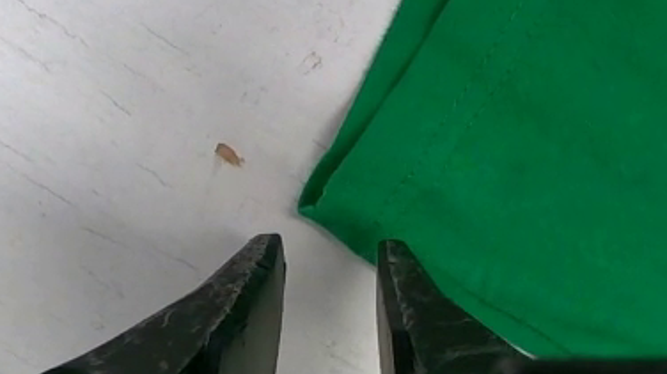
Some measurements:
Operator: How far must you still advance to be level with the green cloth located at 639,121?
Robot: 1.2 in
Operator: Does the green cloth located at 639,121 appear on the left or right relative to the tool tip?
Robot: right
